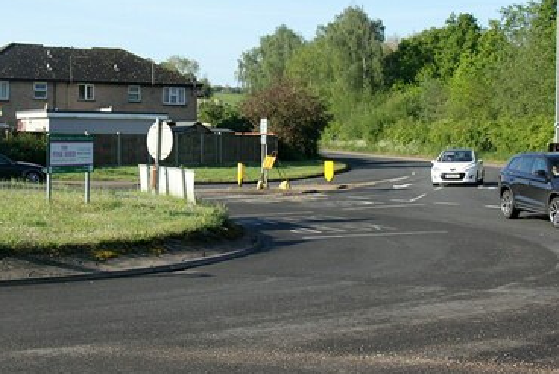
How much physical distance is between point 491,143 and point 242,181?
35.3m

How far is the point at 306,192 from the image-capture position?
33.9 m

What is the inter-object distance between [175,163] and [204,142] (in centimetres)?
364

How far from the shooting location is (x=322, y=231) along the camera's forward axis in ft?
61.3

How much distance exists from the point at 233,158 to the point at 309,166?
473 centimetres

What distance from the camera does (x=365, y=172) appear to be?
50.9m

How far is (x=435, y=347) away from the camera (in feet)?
26.3

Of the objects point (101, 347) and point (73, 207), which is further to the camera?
point (73, 207)

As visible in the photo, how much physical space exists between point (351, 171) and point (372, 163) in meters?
12.1

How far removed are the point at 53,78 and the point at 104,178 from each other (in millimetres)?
22440

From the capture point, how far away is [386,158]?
75811mm

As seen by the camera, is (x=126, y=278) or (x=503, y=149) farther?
(x=503, y=149)

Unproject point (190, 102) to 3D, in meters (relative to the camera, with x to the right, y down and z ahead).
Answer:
(-6.75, -6.40, 66.84)

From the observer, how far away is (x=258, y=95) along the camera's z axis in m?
63.3

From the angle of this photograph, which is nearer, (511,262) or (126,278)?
(126,278)

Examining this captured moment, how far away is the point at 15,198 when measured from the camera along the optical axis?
60.2 feet

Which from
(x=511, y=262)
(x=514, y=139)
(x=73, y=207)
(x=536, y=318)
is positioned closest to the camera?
(x=536, y=318)

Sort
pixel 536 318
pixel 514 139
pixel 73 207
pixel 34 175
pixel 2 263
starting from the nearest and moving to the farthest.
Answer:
pixel 536 318, pixel 2 263, pixel 73 207, pixel 34 175, pixel 514 139

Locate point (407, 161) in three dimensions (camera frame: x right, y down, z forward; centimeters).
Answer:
(985, -195, 6892)

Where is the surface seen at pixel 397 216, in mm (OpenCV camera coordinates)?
(2975, 741, 22773)

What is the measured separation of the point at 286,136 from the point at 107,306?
2059 inches

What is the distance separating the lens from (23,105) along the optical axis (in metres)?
59.2

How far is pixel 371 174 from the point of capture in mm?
49094
